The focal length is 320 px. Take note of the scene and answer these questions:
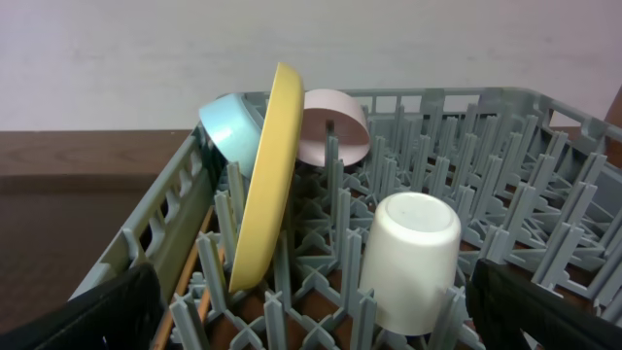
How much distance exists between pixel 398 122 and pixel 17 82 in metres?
0.694

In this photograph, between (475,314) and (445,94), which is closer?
(475,314)

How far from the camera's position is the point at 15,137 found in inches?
23.83

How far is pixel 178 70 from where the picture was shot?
56.3cm

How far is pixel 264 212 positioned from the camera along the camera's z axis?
0.184 m

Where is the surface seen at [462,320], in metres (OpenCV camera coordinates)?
(0.093, 0.088, 0.188)

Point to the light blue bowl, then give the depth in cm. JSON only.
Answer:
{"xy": [228, 122], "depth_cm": 34.5}

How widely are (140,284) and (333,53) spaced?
52.7 centimetres

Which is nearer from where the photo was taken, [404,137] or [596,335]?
[596,335]

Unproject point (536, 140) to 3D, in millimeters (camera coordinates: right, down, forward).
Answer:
(341, -49, 466)

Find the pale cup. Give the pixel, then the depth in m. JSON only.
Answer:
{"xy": [408, 258], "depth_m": 0.203}

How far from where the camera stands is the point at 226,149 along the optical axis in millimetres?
342

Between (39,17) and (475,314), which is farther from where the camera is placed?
(39,17)

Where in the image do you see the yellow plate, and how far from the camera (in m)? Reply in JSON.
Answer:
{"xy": [267, 175], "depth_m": 0.182}

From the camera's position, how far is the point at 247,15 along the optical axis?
51.6 centimetres

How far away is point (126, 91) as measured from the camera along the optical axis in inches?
23.02

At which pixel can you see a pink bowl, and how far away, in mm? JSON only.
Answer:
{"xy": [334, 126], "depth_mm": 397}

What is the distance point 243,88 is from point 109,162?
257mm

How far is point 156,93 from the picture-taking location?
0.586m

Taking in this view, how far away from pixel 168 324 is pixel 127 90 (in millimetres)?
491

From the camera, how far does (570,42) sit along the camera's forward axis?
535mm
